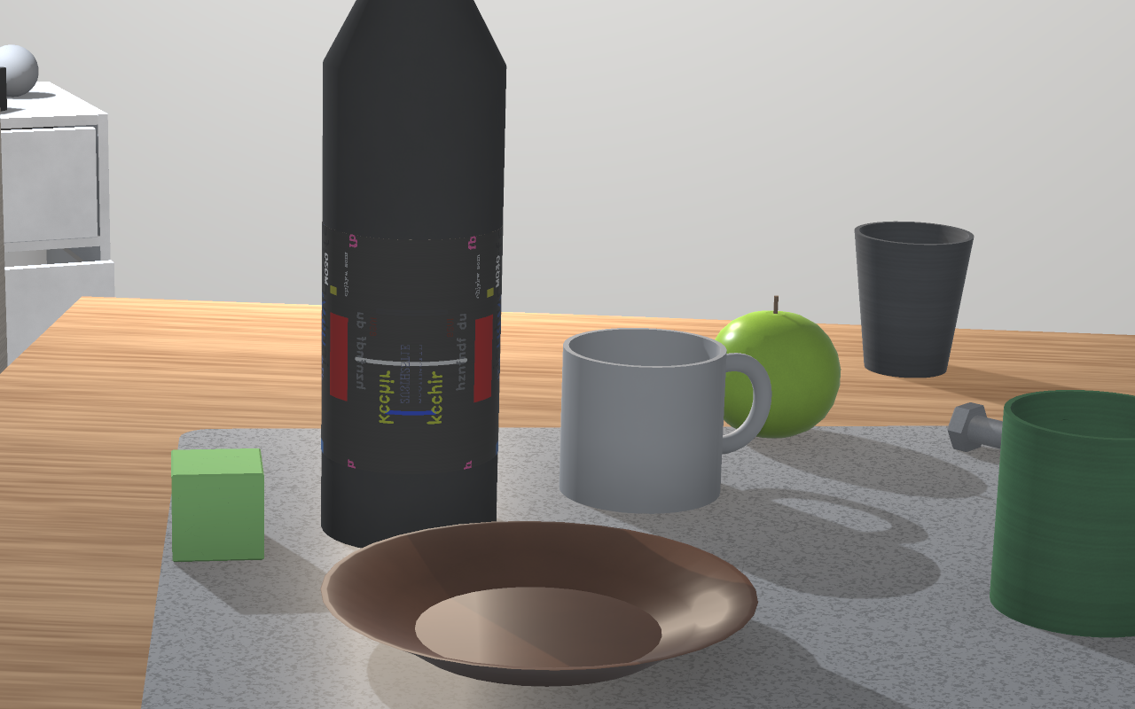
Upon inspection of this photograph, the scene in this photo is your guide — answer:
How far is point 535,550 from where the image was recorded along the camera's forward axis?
3.747ft

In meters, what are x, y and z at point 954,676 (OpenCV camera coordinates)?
(0.166, 0.138, 1.040)

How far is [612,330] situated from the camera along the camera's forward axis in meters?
1.305

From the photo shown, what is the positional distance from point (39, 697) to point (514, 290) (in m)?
3.961

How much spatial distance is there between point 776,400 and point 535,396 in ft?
0.584

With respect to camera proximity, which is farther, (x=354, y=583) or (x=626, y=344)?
(x=626, y=344)

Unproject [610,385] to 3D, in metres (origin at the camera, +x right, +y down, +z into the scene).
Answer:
(0.022, 0.016, 1.235)

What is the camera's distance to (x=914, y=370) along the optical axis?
5.038ft

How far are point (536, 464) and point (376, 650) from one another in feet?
0.959

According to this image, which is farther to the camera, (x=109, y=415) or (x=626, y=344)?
(x=109, y=415)

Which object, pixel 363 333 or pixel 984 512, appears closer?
pixel 363 333

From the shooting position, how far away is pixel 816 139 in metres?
4.662

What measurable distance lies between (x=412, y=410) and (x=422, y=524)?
2.26 inches

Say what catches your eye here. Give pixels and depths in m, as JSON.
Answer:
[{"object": "mug", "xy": [650, 418], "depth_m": 1.235}]

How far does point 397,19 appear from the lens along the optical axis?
1.127m

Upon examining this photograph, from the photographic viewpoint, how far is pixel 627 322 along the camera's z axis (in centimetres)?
166.4

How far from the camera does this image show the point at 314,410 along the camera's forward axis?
4.670 ft

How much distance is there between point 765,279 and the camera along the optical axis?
475.9cm
